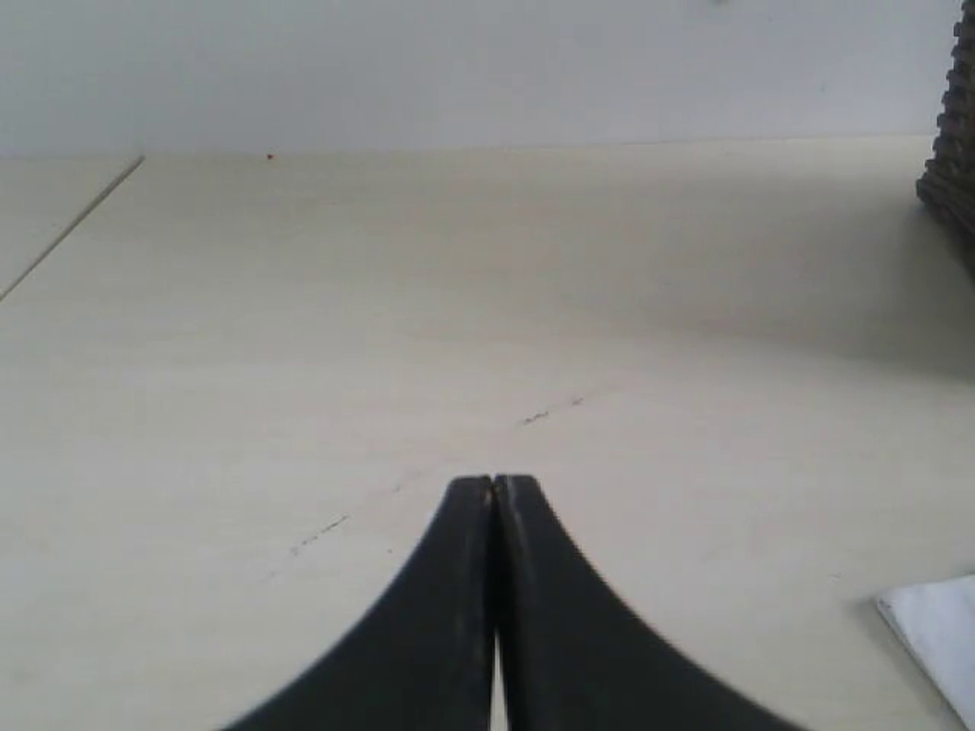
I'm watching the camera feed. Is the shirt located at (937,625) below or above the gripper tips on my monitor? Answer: below
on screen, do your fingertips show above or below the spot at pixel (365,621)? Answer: above
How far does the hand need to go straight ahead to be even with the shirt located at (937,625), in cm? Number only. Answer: 10.9
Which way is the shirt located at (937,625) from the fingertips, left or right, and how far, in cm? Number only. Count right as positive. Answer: 15.5
